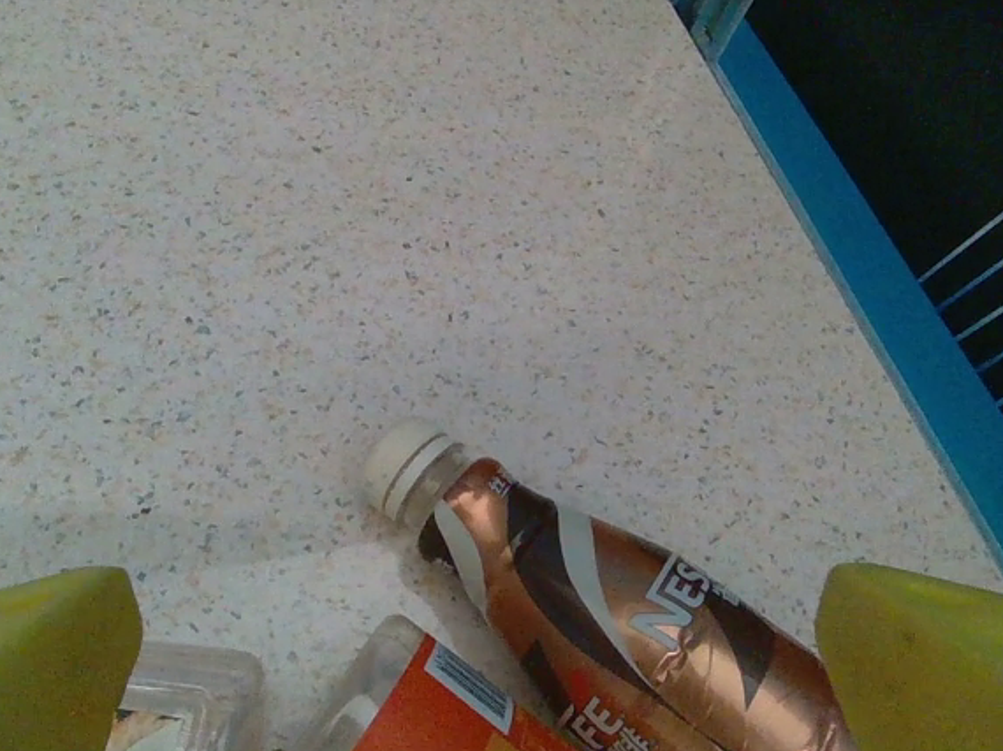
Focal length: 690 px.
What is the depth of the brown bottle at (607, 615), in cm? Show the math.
Real span ≈ 5.0 cm
Edges: (546, 697), (658, 548)
Span in the image = √((658 − 546)² + (697 − 548)²) = 186 px
Depth = focal length × real span ÷ span in the image = 690 × 5.0 ÷ 186 = 18.5 cm
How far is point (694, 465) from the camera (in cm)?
26.6
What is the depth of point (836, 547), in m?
0.26
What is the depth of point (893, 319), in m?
0.37
